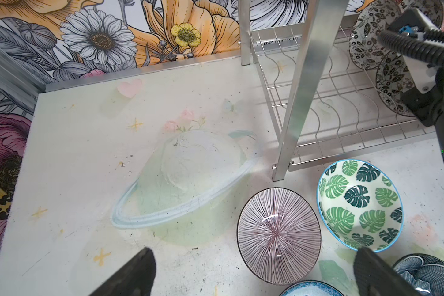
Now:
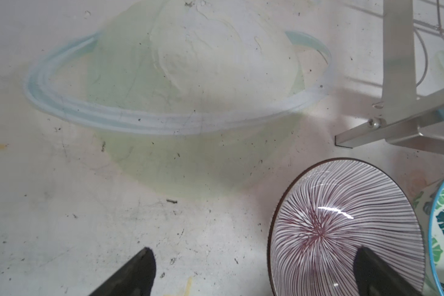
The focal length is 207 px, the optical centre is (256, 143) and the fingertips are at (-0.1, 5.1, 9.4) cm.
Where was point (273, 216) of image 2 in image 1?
[236, 235]
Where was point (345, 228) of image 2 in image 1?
[289, 224]
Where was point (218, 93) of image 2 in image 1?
[202, 182]
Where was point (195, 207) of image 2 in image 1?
[207, 247]
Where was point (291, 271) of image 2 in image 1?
[264, 260]
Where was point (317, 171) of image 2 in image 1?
[253, 201]
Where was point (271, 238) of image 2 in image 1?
[240, 246]
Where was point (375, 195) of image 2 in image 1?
[290, 201]
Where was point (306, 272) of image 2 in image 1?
[274, 257]
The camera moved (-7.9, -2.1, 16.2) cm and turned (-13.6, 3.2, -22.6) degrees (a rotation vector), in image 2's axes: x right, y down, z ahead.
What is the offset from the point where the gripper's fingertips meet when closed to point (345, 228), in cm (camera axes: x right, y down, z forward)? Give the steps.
Same point in image 1: (289, 224)
Lens distortion: small
Corrected for the turn = (289, 224) rotated by (13.6, -3.2, 22.6) degrees = (254, 176)
Shift in x = 254 - 345 = -91 px
Pixels from centre = 254 - 256 = -2 px
Depth = (focal length · move right - pixels from centre · move ahead) / shift = (207 · (-7.9) - (-2) · 16.2) / (-91) = (-1635.3 - (-32.4)) / (-91) = -1602.9 / (-91) = 17.6 cm
Right of the camera ≈ 7.7 cm
Down from the camera ≈ 6.8 cm
From the fingertips = (right, down, depth) - fingertips = (7.7, 6.8, 17.6) - (-0.1, 5.1, 9.4) = (7.8, 1.7, 8.2) cm
Between the fingers? no
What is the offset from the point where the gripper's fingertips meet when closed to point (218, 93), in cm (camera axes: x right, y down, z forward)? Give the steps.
Same point in image 1: (202, 182)
Lens distortion: small
Corrected for the turn = (202, 182) rotated by (13.6, -3.2, 22.6) degrees = (189, 108)
Shift in x = 189 - 218 = -29 px
Pixels from centre = 189 - 256 = -67 px
Depth = (focal length · move right - pixels from centre · move ahead) / shift = (207 · (-7.9) - (-67) · 16.2) / (-29) = (-1635.3 - (-1085.4)) / (-29) = -549.9 / (-29) = 19.0 cm
Right of the camera ≈ -3.5 cm
Down from the camera ≈ -4.3 cm
From the fingertips = (right, down, depth) - fingertips = (-3.5, -4.3, 19.0) - (-0.1, 5.1, 9.4) = (-3.4, -9.4, 9.6) cm
Between the fingers? no
